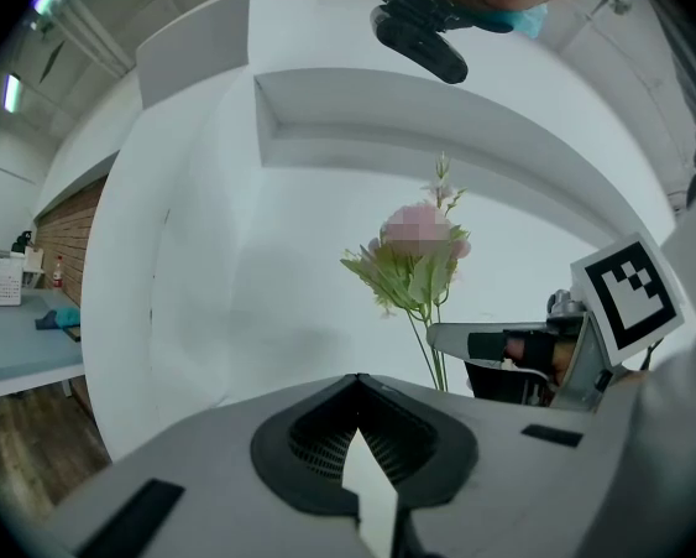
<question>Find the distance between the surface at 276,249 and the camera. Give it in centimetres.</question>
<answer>roughly 38 cm</answer>
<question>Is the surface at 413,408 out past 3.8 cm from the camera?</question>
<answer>yes</answer>
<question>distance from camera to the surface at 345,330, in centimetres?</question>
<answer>roughly 36 cm</answer>
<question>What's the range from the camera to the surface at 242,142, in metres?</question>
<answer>roughly 0.32 m</answer>
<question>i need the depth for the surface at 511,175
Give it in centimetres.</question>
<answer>roughly 38 cm</answer>
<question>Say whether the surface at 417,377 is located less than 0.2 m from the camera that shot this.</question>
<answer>no</answer>
